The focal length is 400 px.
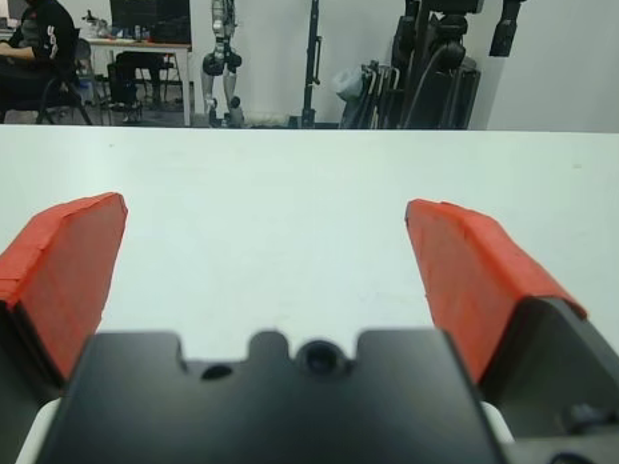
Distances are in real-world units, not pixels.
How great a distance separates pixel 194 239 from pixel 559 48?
2.61 metres

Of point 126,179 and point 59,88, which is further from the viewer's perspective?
point 59,88

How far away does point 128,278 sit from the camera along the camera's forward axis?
0.860 ft

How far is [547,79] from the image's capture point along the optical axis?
235.0 cm

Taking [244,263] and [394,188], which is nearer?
[244,263]

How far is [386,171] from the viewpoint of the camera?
0.53 metres

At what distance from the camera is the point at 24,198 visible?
0.36m

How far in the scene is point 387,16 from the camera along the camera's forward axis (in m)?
2.77

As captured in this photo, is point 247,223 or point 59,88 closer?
point 247,223

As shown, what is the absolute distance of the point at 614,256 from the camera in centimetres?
36.7

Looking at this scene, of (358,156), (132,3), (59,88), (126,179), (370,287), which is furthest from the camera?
(132,3)

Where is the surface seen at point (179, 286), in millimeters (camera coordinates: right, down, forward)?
(-87, 36, 261)

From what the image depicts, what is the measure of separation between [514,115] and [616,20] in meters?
0.62

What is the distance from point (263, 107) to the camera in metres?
2.95

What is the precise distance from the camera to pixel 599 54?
89.48 inches

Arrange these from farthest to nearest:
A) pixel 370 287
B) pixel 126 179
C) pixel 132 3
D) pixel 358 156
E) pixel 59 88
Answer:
pixel 132 3 → pixel 59 88 → pixel 358 156 → pixel 126 179 → pixel 370 287

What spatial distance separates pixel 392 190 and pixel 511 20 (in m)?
1.45

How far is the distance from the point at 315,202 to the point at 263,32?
106.39 inches

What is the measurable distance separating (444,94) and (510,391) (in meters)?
1.80

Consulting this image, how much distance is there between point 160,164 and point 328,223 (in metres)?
0.23

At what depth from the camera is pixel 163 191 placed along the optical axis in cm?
40.4

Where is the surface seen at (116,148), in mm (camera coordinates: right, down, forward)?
(-256, -111, 514)

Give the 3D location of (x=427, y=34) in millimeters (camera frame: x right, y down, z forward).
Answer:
(483, -817, 1740)
